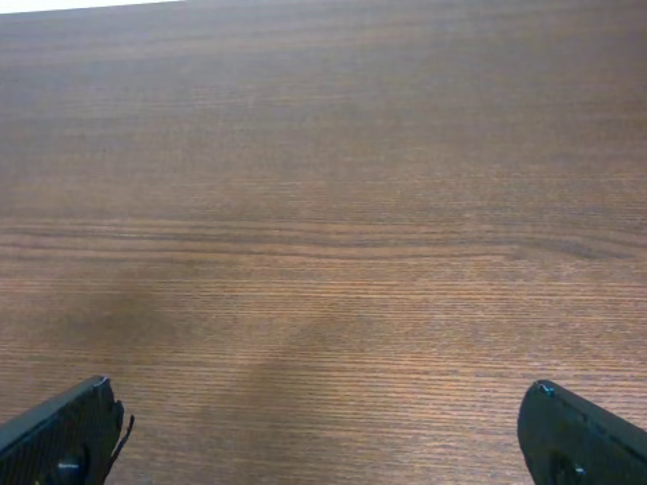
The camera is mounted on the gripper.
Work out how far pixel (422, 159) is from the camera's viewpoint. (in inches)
12.8
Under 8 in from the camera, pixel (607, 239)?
No
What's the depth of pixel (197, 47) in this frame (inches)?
18.4
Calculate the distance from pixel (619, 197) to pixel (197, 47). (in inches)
16.4
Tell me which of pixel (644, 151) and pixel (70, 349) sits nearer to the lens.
pixel (70, 349)
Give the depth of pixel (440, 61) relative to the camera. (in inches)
16.2
